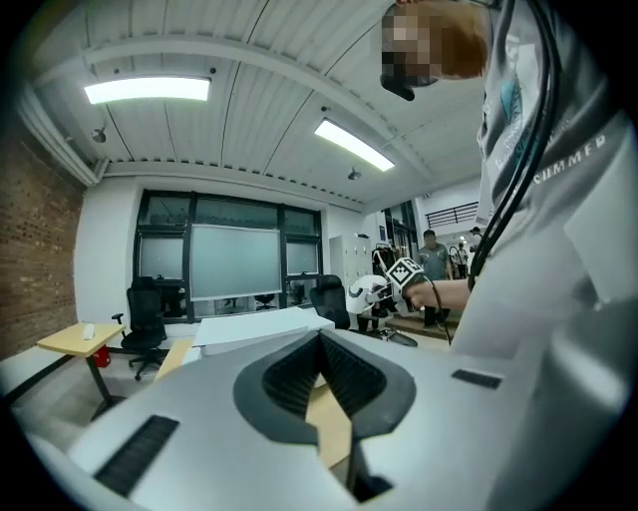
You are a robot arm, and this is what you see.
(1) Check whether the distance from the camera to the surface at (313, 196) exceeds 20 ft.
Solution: no
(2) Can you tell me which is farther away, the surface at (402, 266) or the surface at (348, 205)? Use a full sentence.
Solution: Given the surface at (402, 266) and the surface at (348, 205), the farther one from the lens is the surface at (348, 205).
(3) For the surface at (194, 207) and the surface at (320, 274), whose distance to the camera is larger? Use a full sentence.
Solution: In this photo, of the surface at (194, 207) and the surface at (320, 274), the more distant one is the surface at (320, 274).
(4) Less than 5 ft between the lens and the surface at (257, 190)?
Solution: no
